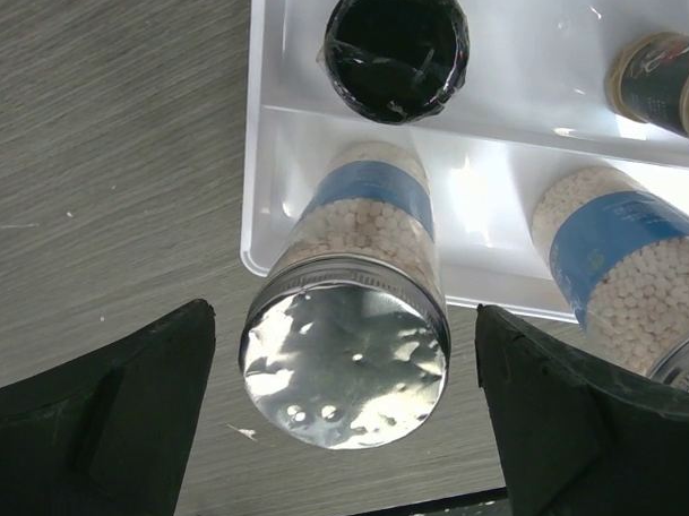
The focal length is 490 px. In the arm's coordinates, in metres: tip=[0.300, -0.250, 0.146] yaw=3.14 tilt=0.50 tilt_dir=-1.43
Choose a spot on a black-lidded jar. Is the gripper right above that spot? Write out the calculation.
Black-lidded jar: at (393, 57)
Going straight down, the gripper lands at: (343, 310)
Gap right in the picture ~ 0.013 m
Gap up in the picture ~ 0.072 m
Picture right, in the arm's axes = (cos(yaw), sin(yaw)) = (cos(3.14), sin(3.14)) = (-1.000, 0.002)
Picture up, in the arm's axes = (-sin(yaw), cos(yaw)) = (-0.002, -1.000)
Move = gap right * picture right + gap up * picture up = 0.013 * (-1.000, 0.002) + 0.072 * (-0.002, -1.000) = (-0.013, -0.072) m
Goal = tip + move = (0.300, -0.250) + (-0.013, -0.072) = (0.287, -0.322) m
Length of the move = sqrt((-0.013)**2 + (-0.072)**2) = 0.073 m
Lined up (within 0.02 m)? 0.073 >= 0.02, so no
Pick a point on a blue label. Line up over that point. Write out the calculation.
Blue label: at (622, 221)
Going straight down, the gripper lands at: (343, 310)
Gap right in the picture ~ 0.104 m
Gap up in the picture ~ 0.013 m
Picture right, in the arm's axes = (cos(yaw), sin(yaw)) = (cos(3.14), sin(3.14)) = (-1.000, 0.002)
Picture up, in the arm's axes = (-sin(yaw), cos(yaw)) = (-0.002, -1.000)
Move = gap right * picture right + gap up * picture up = 0.104 * (-1.000, 0.002) + 0.013 * (-0.002, -1.000) = (-0.104, -0.013) m
Goal = tip + move = (0.300, -0.250) + (-0.104, -0.013) = (0.196, -0.263) m
Length of the move = sqrt((-0.104)**2 + (-0.013)**2) = 0.105 m
Already lined up (within 0.02 m)? 0.105 >= 0.02, so no
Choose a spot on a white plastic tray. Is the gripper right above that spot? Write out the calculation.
White plastic tray: at (526, 127)
Going straight down, the gripper lands at: (343, 310)
Gap right in the picture ~ 0.081 m
Gap up in the picture ~ 0.040 m
Picture right, in the arm's axes = (cos(yaw), sin(yaw)) = (cos(3.14), sin(3.14)) = (-1.000, 0.002)
Picture up, in the arm's axes = (-sin(yaw), cos(yaw)) = (-0.002, -1.000)
Move = gap right * picture right + gap up * picture up = 0.081 * (-1.000, 0.002) + 0.040 * (-0.002, -1.000) = (-0.081, -0.040) m
Goal = tip + move = (0.300, -0.250) + (-0.081, -0.040) = (0.219, -0.290) m
Length of the move = sqrt((-0.081)**2 + (-0.040)**2) = 0.090 m
Lined up (within 0.02 m)? 0.090 >= 0.02, so no
